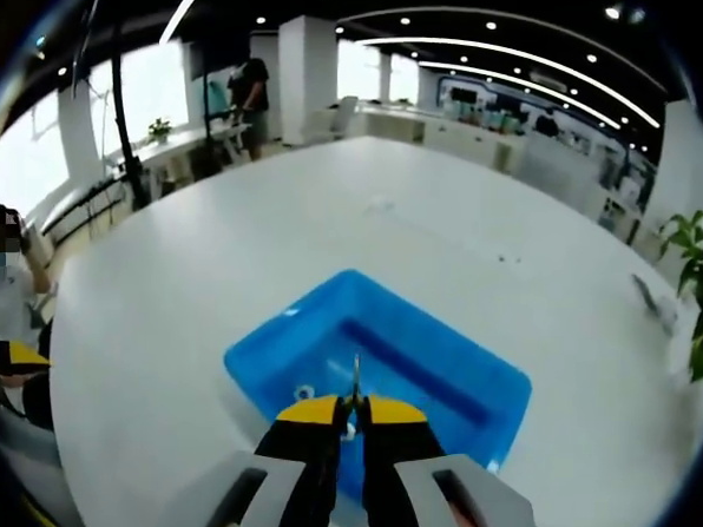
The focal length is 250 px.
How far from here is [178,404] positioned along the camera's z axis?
0.476 ft

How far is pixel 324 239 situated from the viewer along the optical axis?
1.095 ft

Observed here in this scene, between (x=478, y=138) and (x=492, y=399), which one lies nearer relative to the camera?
(x=492, y=399)

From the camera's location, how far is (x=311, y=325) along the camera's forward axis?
0.190 meters

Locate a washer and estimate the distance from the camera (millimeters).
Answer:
[306,392], 167 millimeters

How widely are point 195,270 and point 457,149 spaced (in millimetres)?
2454

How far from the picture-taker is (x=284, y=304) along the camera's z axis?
0.241 meters

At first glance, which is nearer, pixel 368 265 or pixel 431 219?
pixel 368 265

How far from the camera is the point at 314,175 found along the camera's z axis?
1.783 ft

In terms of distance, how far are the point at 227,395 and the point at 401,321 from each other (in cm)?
15.1

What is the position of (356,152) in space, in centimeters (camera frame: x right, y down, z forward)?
(1.7, -34.3, 72.1)

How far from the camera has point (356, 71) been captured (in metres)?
3.790

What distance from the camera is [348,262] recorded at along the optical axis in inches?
11.67

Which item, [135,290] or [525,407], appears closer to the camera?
[525,407]

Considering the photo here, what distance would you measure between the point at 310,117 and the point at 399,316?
3.809m

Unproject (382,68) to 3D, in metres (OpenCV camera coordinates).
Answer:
(0.671, -4.198, 4.162)

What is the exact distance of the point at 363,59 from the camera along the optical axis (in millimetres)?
3739

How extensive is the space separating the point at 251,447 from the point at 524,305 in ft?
1.017
